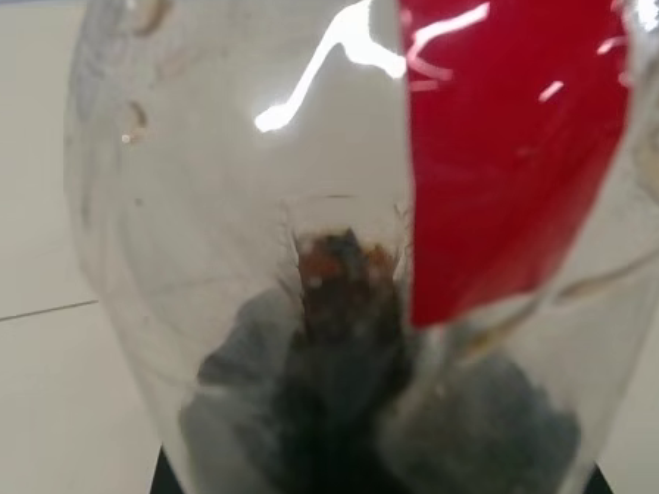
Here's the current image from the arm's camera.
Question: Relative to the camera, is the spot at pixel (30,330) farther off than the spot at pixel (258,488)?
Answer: yes

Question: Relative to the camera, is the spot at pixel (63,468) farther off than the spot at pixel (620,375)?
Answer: no

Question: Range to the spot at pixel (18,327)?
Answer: about 182 millimetres

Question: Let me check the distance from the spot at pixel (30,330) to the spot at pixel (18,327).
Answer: about 5 millimetres

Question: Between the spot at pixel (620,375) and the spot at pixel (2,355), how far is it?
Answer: about 187 millimetres

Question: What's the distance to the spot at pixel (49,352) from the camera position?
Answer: about 174 millimetres

